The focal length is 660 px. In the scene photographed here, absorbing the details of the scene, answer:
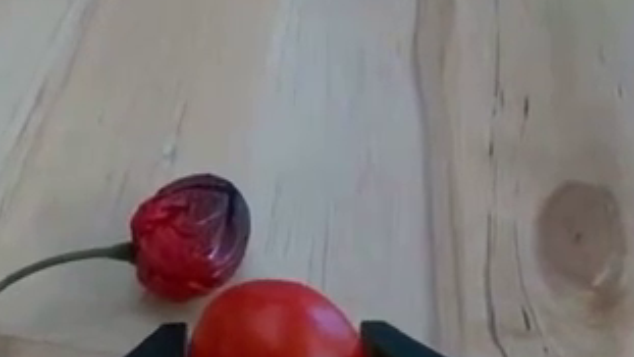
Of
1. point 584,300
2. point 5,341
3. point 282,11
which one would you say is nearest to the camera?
point 5,341

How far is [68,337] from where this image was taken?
0.108 meters

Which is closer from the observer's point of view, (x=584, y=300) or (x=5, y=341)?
(x=5, y=341)

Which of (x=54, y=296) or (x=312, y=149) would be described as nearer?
(x=54, y=296)

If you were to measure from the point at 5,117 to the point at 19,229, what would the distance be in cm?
3.0

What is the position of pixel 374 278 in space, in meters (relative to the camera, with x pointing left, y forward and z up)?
(-0.010, 0.123, -0.018)

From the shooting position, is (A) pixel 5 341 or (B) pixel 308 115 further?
(B) pixel 308 115

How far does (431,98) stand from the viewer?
15.4cm

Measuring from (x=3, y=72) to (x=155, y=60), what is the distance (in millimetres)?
35

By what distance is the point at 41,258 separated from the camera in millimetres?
116

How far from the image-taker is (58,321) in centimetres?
10.9

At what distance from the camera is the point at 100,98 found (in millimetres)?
143

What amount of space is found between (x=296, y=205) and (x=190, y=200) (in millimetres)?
27

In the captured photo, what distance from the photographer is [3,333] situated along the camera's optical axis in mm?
106

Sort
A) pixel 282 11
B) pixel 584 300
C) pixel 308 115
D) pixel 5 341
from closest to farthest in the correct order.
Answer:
pixel 5 341, pixel 584 300, pixel 308 115, pixel 282 11

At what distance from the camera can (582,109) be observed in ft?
0.515

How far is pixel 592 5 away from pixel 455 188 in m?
0.074

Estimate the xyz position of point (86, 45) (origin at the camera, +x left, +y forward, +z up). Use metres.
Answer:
(0.054, 0.153, 0.031)

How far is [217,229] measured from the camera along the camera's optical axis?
111mm

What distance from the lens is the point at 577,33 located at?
173mm

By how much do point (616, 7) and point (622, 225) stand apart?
0.225 feet

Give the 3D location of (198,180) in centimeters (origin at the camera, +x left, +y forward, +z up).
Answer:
(2.1, 11.4, 0.0)

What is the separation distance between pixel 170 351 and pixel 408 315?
47mm
